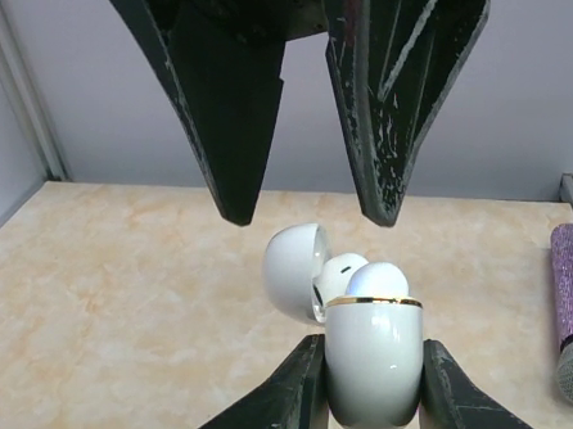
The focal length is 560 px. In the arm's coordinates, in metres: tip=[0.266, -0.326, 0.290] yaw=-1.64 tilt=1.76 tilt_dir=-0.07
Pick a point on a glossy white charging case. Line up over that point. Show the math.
Glossy white charging case: at (373, 367)
Going straight down, the gripper lands at: (371, 354)
Offset right in the picture ≈ 0.002 m
Offset up in the picture ≈ -0.024 m
Picture right, in the arm's axes = (cos(yaw), sin(yaw)) = (cos(-1.64), sin(-1.64)) = (-0.069, -0.998)
Picture up, in the arm's axes = (-sin(yaw), cos(yaw)) = (0.998, -0.069)
Move = offset right * picture right + offset up * picture up = 0.002 * (-0.069, -0.998) + (-0.024) * (0.998, -0.069) = (-0.024, 0.000) m
New position = tip + move = (0.266, -0.326) + (-0.024, 0.000) = (0.242, -0.326) m
Length of the move = sqrt((-0.024)^2 + 0.000^2) = 0.024 m
Lined up to begin with (within 0.02 m)? 0.024 >= 0.02, so no
